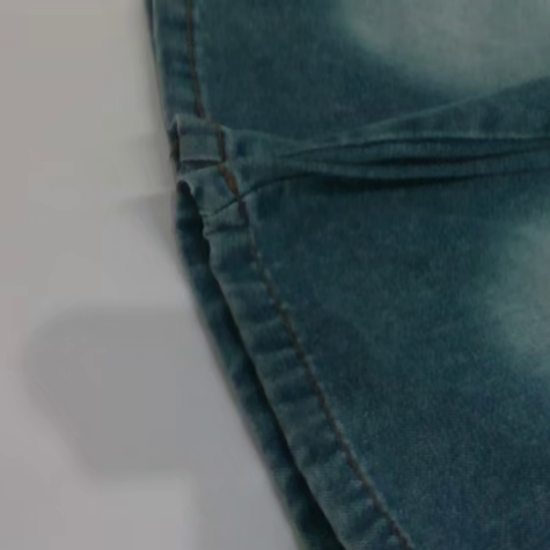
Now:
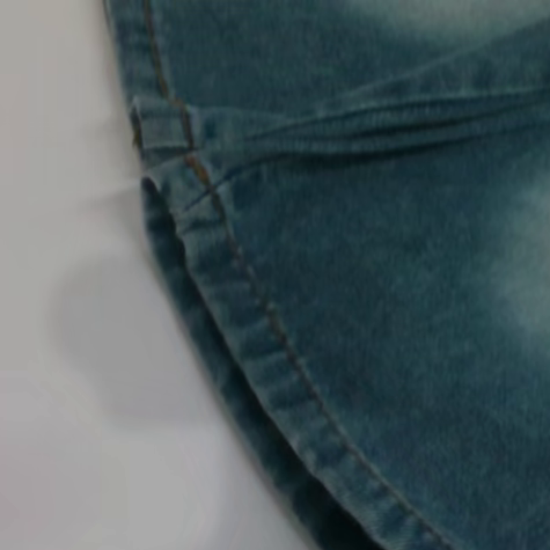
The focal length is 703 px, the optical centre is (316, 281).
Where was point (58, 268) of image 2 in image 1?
[92, 257]
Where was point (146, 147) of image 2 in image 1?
[183, 159]
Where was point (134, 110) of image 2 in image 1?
[175, 126]
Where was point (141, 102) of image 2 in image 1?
[182, 119]
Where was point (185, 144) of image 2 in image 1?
[218, 158]
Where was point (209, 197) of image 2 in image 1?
[236, 204]
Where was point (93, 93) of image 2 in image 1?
[134, 109]
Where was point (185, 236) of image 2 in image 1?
[211, 237]
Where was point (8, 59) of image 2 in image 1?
[61, 74]
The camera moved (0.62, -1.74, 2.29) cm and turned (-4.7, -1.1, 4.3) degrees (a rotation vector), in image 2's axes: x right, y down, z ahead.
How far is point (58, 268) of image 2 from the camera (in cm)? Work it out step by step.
Same point in image 1: (92, 257)
Lens distortion: small
Corrected for the turn = (92, 257) rotated by (4.7, 1.1, -4.3) degrees = (102, 216)
Parallax in y = 216 - 268 = -52 px
Pixels from centre = 216 - 281 = -65 px
Depth = (focal length * move down - pixels from centre * move ahead) / parallax = (703 * (-1.74) - (-65) * 2.29) / (-52) = (-1223.22 - (-148.85)) / (-52) = -1074.37 / (-52) = 20.7 cm
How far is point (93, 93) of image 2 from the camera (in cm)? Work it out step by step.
Same point in image 1: (134, 109)
Lens distortion: small
Corrected for the turn = (134, 109) rotated by (4.7, 1.1, -4.3) degrees = (130, 62)
Parallax in x = 130 - 93 = 37 px
Pixels from centre = 130 - 316 = -186 px
Depth = (focal length * move right - pixels from centre * move ahead) / parallax = (703 * 0.62 - (-186) * 2.29) / 37 = (435.86 - (-425.94)) / 37 = 861.8 / 37 = 23.3 cm
